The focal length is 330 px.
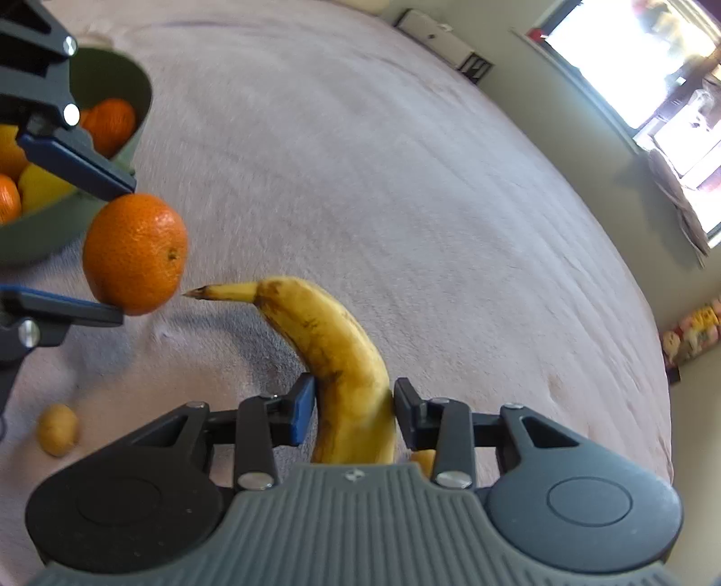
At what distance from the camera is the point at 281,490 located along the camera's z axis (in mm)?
55

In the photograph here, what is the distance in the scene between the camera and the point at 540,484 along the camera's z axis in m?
0.054

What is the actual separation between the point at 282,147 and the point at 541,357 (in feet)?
1.214

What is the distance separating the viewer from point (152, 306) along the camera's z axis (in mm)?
108

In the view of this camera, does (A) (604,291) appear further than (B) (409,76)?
No

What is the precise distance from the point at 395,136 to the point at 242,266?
348mm

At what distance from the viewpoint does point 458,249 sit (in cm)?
37.0

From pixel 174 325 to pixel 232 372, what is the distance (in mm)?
45

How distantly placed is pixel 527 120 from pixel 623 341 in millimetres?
1621

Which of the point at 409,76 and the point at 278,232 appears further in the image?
the point at 409,76

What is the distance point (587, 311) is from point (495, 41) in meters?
1.908

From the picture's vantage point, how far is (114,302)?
96 mm

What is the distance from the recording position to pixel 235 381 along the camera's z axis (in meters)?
0.185

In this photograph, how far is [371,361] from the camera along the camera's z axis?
13.6cm

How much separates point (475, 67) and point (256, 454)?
2066 millimetres

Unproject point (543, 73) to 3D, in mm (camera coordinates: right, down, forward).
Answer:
(1101, -1354, 1406)

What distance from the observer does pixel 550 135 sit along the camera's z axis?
1.572 m

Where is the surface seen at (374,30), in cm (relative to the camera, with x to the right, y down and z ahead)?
(6.8, -98.6, 91.9)

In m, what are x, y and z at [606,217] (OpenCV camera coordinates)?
(1.503, -0.520, 1.569)

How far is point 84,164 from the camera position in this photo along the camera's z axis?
0.076 meters

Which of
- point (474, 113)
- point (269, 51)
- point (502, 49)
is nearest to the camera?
point (269, 51)

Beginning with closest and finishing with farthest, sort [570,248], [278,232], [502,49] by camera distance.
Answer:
1. [278,232]
2. [570,248]
3. [502,49]
